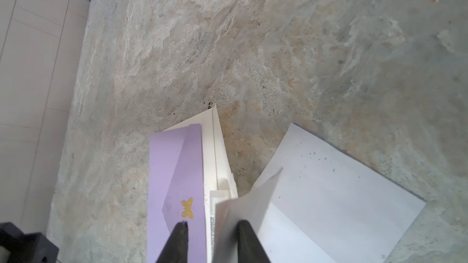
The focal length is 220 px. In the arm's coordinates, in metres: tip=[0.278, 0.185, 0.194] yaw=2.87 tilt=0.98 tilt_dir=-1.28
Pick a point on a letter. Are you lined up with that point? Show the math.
Letter: pixel (330, 203)
Where the gripper would land if lowered vertically: (313, 204)
Gap right in the picture ≈ 0.015 m
Gap up in the picture ≈ 0.001 m
Picture right, in the arm's axes = (cos(yaw), sin(yaw)) = (cos(2.87), sin(2.87)) = (-0.963, 0.268)
Picture up, in the arm's axes = (-sin(yaw), cos(yaw)) = (-0.268, -0.963)
Move = gap right · picture right + gap up · picture up = 0.015 · (-0.963, 0.268) + 0.001 · (-0.268, -0.963) = (-0.015, 0.003) m
Target = tip + move = (0.278, 0.185) + (-0.015, 0.003) = (0.263, 0.188) m
Distance to move = √((-0.015)² + 0.003²) = 0.015 m
Lined up (within 0.02 m)? 0.015 < 0.02, so yes
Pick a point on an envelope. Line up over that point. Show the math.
Envelope: pixel (174, 169)
Where the gripper would land if lowered vertically: (313, 204)
Gap right in the picture ≈ -0.198 m
Gap up in the picture ≈ 0.039 m
Picture right, in the arm's axes = (cos(yaw), sin(yaw)) = (cos(2.87), sin(2.87)) = (-0.963, 0.268)
Picture up, in the arm's axes = (-sin(yaw), cos(yaw)) = (-0.268, -0.963)
Move = gap right · picture right + gap up · picture up = -0.198 · (-0.963, 0.268) + 0.039 · (-0.268, -0.963) = (0.180, -0.091) m
Target = tip + move = (0.278, 0.185) + (0.180, -0.091) = (0.458, 0.094) m
Distance to move = √(0.180² + (-0.091)²) = 0.202 m
Lined up already (within 0.02 m)? 0.202 ≥ 0.02, so no
